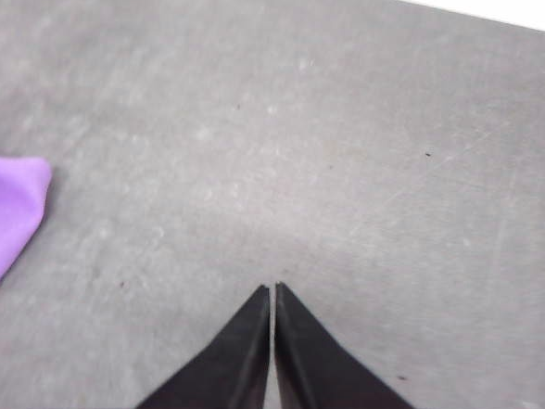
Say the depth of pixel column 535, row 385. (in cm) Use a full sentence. Along the camera's viewing axis, pixel column 535, row 385 is 34.9 centimeters out.
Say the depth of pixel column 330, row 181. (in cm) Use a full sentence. Along the camera's viewing axis, pixel column 330, row 181 is 44.7 centimeters out.
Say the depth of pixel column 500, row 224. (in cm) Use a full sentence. Along the camera's viewing axis, pixel column 500, row 224 is 43.0 centimeters out.
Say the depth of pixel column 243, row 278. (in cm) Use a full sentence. Along the camera's viewing axis, pixel column 243, row 278 is 38.3 centimeters out.
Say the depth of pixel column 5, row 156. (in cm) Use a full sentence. Along the camera's viewing axis, pixel column 5, row 156 is 43.9 centimeters out.
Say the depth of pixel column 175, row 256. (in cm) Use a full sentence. Along the camera's viewing axis, pixel column 175, row 256 is 39.1 centimeters out.
